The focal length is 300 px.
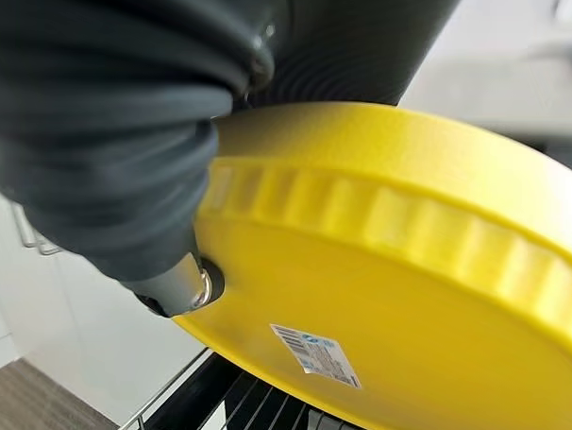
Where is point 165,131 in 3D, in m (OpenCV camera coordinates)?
(-0.022, -0.015, 0.053)

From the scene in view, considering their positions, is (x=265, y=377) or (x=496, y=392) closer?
(x=496, y=392)

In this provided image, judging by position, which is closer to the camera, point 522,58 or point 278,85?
point 278,85

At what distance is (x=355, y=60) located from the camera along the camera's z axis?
7.6 centimetres

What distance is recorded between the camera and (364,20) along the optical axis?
0.212 ft

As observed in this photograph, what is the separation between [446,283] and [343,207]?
2.6 centimetres

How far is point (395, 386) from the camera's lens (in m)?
0.133

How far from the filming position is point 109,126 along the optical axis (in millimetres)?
46

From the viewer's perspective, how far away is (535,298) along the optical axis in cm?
5.9

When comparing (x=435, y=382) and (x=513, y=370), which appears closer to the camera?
(x=513, y=370)

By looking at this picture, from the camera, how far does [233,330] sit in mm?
163

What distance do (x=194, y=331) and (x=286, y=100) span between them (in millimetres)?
158

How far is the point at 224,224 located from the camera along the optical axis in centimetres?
7.8

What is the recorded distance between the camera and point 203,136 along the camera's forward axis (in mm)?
61

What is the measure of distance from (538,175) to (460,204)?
0.070 feet

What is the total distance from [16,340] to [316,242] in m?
0.896

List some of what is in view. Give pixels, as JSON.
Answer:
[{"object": "small white label", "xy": [314, 353]}]

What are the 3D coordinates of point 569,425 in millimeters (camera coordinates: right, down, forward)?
(96, 71, 97)
